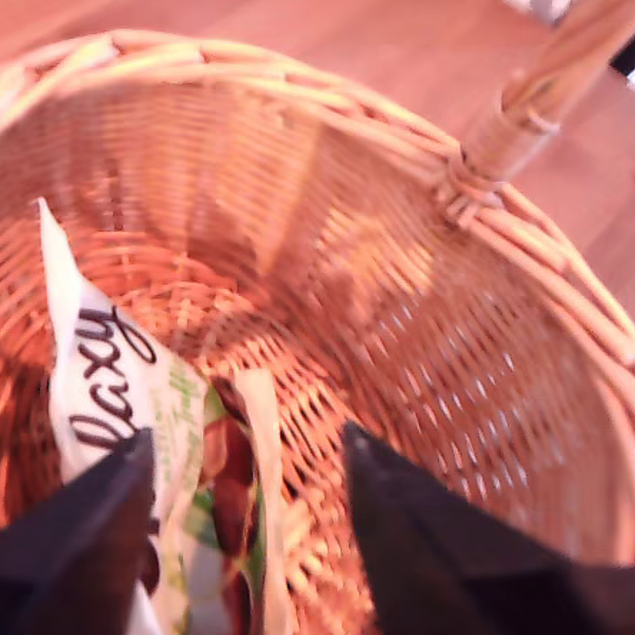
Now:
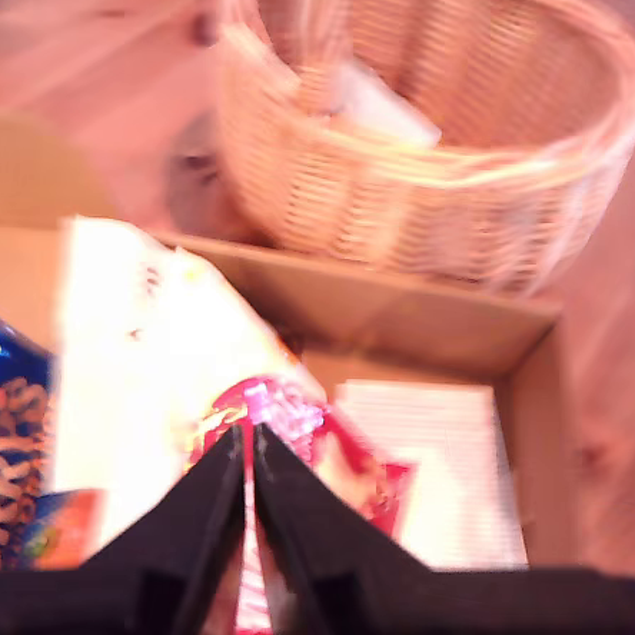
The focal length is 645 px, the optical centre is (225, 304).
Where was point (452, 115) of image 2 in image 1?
[363, 338]
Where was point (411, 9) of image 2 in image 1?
[305, 184]
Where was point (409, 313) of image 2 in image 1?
out of view
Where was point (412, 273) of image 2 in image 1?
out of view
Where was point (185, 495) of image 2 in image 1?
on the gripper
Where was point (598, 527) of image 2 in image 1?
out of view
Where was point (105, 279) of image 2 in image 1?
out of view
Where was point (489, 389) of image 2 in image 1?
out of view
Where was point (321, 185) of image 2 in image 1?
out of view
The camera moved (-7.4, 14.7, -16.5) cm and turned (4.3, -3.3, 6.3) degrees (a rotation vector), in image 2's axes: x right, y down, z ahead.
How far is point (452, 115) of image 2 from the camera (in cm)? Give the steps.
In image 1: (363, 338)
Lens distortion: small
Without the rotation = (363, 338) rotated by (-4.3, 3.3, -6.3) degrees = (409, 370)
Parallax in y = 370 − 115 = 255 px
Pixels from centre = 370 − 304 = 66 px
Depth = (focal length × move down − pixels from centre × move ahead) / parallax = (645 × 14.7 − 66 × (-16.5)) / 255 = (9481.5 − (-1089)) / 255 = 10570.5 / 255 = 41.5 cm
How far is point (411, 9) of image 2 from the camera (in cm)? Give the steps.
In image 1: (305, 184)
Lens distortion: small
Without the rotation = (305, 184) rotated by (-4.3, 3.3, -6.3) degrees = (331, 223)
Parallax in y = 223 − 9 = 214 px
Pixels from centre = 223 − 304 = -81 px
Depth = (focal length × move down − pixels from centre × move ahead) / parallax = (645 × 14.7 − (-81) × (-16.5)) / 214 = (9481.5 − 1336.5) / 214 = 8145 / 214 = 38.1 cm
